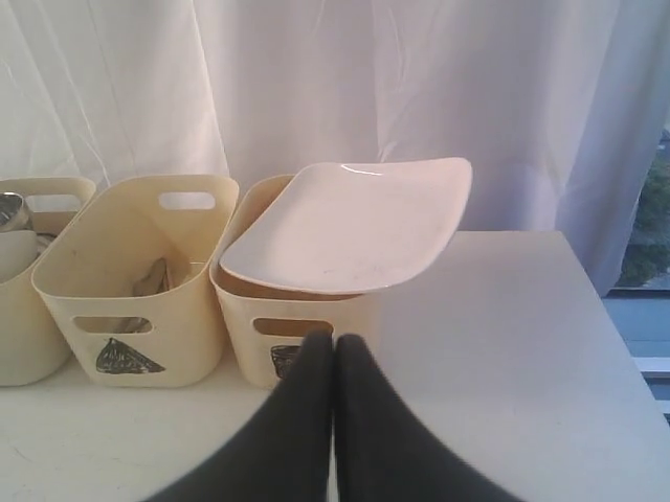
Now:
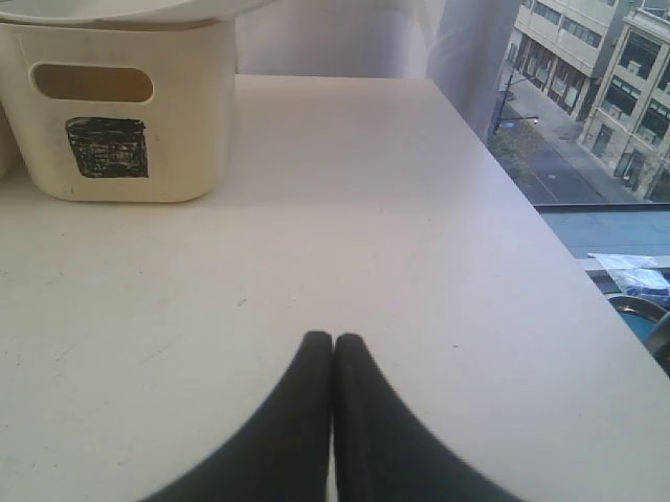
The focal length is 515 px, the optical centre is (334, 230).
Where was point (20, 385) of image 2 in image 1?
out of view
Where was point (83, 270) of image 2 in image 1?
hidden
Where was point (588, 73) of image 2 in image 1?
out of view
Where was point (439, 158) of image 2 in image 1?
[567, 348]
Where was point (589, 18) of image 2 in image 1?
out of view
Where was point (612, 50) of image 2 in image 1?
out of view
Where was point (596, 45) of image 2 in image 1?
out of view
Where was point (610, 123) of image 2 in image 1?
out of view
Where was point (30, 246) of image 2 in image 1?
hidden
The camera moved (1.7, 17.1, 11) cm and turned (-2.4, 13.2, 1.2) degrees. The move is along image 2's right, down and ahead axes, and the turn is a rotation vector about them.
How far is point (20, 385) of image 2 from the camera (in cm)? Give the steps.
Match in image 1: out of view, so can't triangulate
Depth by eye ≈ 27.8 cm
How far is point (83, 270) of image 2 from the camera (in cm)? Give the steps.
Match in image 1: hidden, so can't triangulate
Depth by eye ≈ 35.5 cm
